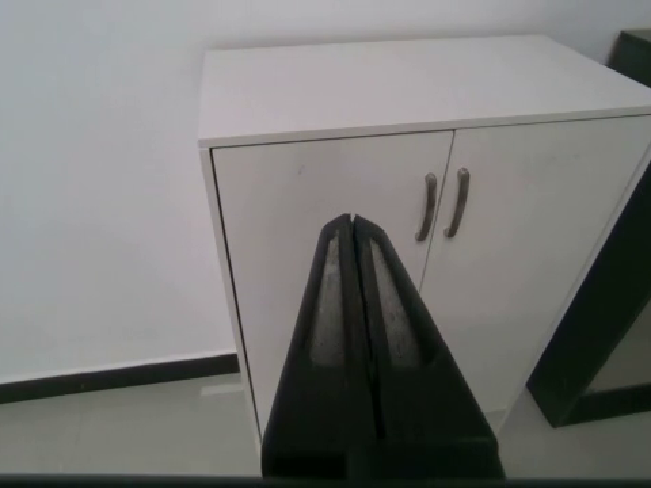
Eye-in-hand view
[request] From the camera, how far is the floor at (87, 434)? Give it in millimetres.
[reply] 892
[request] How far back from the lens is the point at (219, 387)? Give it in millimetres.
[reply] 977
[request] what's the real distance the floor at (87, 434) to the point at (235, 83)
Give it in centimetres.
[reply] 81.0
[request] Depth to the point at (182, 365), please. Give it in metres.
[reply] 0.956
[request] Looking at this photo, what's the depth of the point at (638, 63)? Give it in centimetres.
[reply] 64.1
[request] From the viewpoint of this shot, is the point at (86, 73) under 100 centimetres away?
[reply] yes
